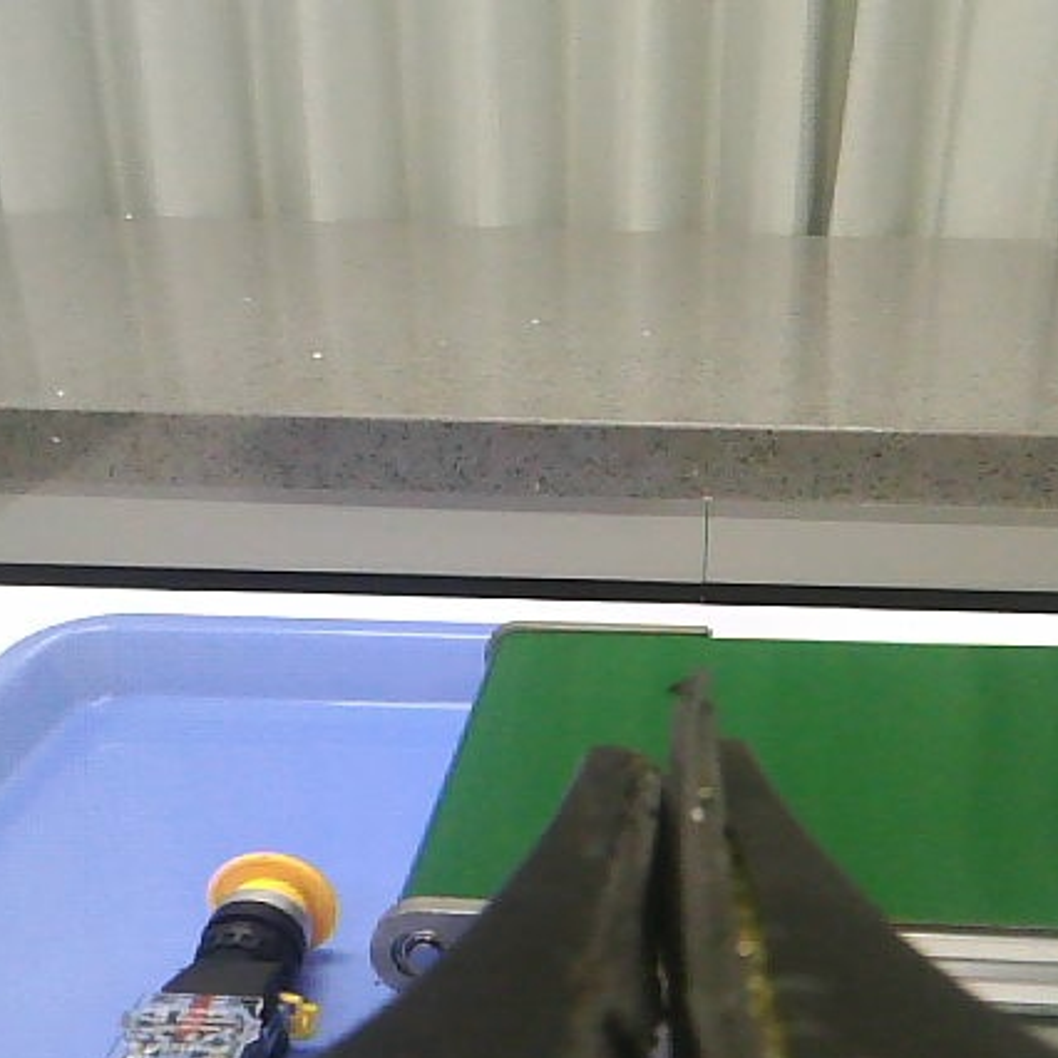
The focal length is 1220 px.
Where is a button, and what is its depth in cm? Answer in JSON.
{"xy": [224, 987], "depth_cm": 32.5}
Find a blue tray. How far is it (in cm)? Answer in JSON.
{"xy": [16, 743], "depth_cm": 46.8}
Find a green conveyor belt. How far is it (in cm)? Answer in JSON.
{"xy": [984, 771], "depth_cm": 36.3}
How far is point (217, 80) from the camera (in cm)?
107.6
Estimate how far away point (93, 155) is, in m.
1.117
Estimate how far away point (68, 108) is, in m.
1.096
